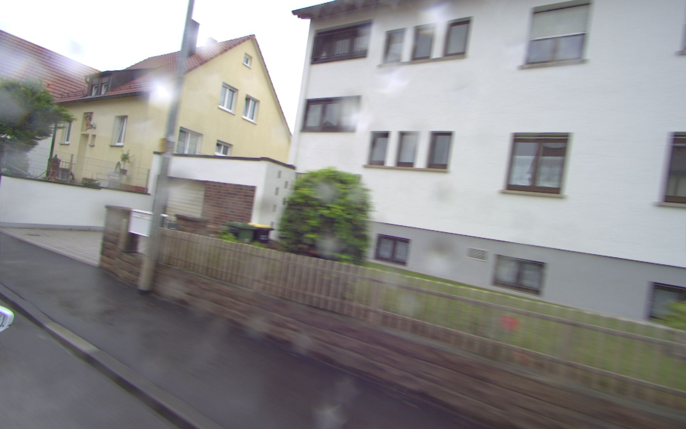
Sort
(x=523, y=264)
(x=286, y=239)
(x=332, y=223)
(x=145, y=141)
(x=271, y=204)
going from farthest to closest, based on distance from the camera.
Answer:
(x=145, y=141) > (x=271, y=204) > (x=523, y=264) > (x=286, y=239) > (x=332, y=223)

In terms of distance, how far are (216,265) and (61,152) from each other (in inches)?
797

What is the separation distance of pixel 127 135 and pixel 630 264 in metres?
17.8

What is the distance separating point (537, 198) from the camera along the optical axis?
738 centimetres

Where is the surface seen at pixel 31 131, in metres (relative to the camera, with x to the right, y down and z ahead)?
(-9.57, -2.74, 10.79)

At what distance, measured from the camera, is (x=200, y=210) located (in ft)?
40.0

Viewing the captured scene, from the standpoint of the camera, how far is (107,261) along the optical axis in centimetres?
639

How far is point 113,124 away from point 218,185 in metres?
8.78

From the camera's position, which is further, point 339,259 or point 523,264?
point 523,264

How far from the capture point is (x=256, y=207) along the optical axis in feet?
33.3

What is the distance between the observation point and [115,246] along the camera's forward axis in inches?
247

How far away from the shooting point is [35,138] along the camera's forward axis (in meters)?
10.9

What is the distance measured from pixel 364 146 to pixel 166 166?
5660 millimetres

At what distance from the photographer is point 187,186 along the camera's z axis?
12.7m

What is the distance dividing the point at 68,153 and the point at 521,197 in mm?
21689

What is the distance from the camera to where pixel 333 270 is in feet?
12.2

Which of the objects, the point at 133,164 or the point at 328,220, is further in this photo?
the point at 133,164

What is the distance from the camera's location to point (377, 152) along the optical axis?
1004 centimetres

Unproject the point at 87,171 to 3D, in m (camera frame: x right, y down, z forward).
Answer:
(-12.56, -2.49, 17.23)

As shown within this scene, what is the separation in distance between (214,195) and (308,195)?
824 centimetres

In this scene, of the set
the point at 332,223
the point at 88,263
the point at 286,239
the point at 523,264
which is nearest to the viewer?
the point at 332,223

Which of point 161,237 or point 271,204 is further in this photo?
point 271,204

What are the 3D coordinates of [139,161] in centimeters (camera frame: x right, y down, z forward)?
(-854, -250, 1469)
